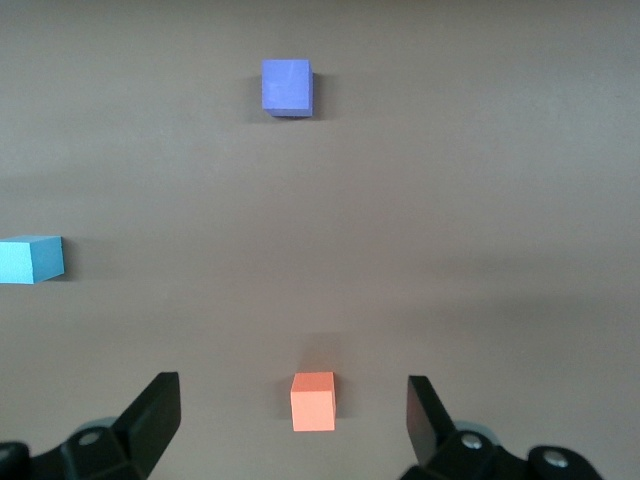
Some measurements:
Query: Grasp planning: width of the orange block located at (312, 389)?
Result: 6.3 cm
